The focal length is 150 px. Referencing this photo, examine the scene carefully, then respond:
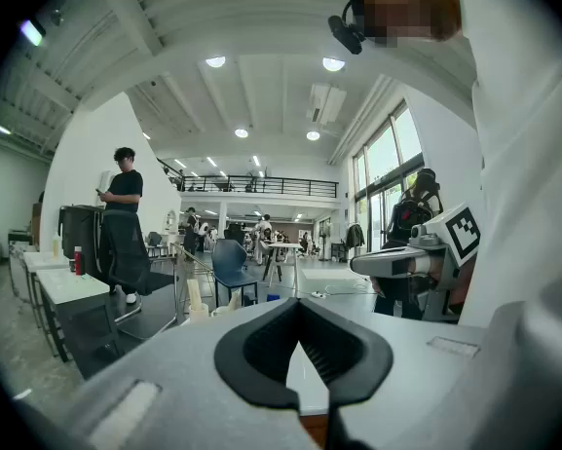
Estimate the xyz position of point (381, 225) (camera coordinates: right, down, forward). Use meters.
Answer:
(2.894, 0.010, 3.684)

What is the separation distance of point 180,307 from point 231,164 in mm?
6202

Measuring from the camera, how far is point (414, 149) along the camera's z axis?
2.285 meters

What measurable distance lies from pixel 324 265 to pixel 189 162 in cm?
730.3

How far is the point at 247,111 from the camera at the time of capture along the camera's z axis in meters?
4.820

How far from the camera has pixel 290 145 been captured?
5.726 m

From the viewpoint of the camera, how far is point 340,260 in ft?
17.247

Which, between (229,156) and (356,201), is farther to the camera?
(229,156)

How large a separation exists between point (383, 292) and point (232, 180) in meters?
6.983

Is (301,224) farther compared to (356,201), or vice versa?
(301,224)

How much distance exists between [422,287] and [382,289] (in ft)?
0.211

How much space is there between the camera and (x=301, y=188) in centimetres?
632.3

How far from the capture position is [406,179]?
267.5 centimetres

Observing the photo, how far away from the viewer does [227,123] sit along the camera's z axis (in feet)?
16.775

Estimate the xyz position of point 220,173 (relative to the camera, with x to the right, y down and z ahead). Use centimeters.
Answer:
(-282.0, -236.4, 642.2)

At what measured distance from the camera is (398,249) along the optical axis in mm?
199

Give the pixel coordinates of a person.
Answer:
[126,185]

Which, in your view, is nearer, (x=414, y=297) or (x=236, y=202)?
(x=414, y=297)
